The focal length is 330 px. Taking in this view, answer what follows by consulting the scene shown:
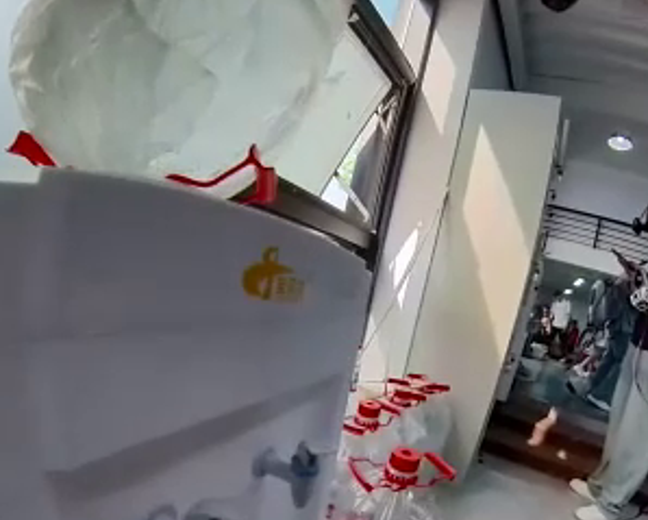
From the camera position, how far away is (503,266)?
4.112 feet

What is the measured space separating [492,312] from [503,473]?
37.31 inches

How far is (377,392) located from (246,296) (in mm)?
1040

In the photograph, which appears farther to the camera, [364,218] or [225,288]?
[364,218]

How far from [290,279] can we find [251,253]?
1.46 inches

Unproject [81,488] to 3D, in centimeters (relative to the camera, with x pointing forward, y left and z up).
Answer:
(9.7, 10.2, -8.0)

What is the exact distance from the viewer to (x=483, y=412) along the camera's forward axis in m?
1.166

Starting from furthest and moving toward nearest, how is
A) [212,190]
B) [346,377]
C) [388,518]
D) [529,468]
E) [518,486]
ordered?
1. [529,468]
2. [518,486]
3. [388,518]
4. [346,377]
5. [212,190]

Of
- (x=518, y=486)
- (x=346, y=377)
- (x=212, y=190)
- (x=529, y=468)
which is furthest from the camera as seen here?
(x=529, y=468)

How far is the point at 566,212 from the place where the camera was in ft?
17.767

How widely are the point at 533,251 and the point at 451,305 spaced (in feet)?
1.339

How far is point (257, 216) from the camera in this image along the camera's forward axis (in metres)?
0.172

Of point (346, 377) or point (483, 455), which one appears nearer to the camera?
point (346, 377)

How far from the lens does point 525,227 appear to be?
123.4cm

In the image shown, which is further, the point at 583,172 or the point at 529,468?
the point at 583,172

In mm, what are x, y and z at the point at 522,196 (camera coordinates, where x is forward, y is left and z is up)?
(1261, -792, 303)

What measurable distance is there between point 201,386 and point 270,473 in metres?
0.151

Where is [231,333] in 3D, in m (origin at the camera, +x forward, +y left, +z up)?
(0.160, 0.046, -0.035)

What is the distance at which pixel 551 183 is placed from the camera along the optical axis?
126.8cm

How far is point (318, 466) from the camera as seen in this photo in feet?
0.715

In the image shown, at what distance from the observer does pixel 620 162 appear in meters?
4.717

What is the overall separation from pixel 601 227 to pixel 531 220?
5.663m

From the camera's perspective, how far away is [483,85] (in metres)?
1.696
